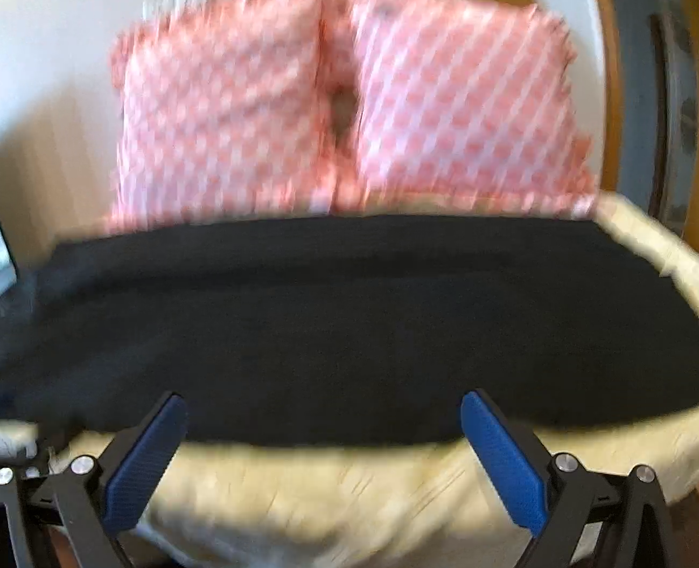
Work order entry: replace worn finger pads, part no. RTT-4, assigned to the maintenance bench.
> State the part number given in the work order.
The part number is RTT-4.
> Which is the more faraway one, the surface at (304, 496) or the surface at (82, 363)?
Ranking the surface at (304, 496) and the surface at (82, 363) by depth, the farther comes out as the surface at (82, 363).
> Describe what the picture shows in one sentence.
A gripper with blue pads is open in front of what looks like a bed, with a black cloth spread over a cream cover and pink-and-white ruffled pillows at the back.
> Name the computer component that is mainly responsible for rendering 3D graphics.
The graphics card (GPU).
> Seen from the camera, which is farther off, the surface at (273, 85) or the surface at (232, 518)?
As for the surface at (273, 85) and the surface at (232, 518), the farther away is the surface at (273, 85).
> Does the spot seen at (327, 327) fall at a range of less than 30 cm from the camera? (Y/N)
Y
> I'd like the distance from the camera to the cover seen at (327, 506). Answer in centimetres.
The depth of the cover seen at (327, 506) is 12.7 cm.
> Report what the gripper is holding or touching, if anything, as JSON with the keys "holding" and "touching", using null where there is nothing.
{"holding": null, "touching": null}
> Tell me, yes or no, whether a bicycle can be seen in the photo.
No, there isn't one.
